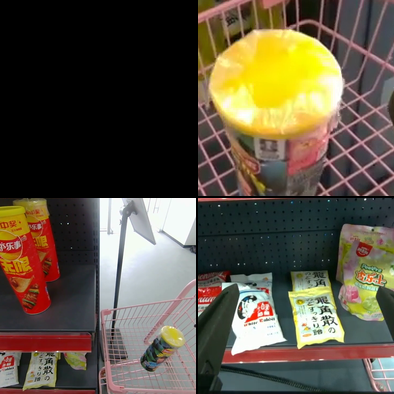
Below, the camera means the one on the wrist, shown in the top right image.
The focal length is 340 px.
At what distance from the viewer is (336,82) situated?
0.180m

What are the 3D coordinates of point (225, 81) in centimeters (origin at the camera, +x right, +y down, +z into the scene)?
(-3.8, -0.9, 17.9)

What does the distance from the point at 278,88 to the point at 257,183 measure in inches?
3.22

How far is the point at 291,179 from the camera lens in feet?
0.729

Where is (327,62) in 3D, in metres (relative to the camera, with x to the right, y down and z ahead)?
(0.015, -0.018, 0.185)

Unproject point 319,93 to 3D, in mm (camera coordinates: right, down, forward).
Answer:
(11, -2, 175)

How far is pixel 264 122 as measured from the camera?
0.167 meters

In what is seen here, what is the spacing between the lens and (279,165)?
20.1cm

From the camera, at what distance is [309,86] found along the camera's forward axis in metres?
0.176

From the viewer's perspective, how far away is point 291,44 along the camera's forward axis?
0.635 feet

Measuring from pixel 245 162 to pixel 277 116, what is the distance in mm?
58

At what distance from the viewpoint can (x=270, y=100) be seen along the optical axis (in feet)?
0.563

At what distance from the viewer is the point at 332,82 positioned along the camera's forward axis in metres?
0.179

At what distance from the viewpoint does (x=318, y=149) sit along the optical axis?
0.686ft
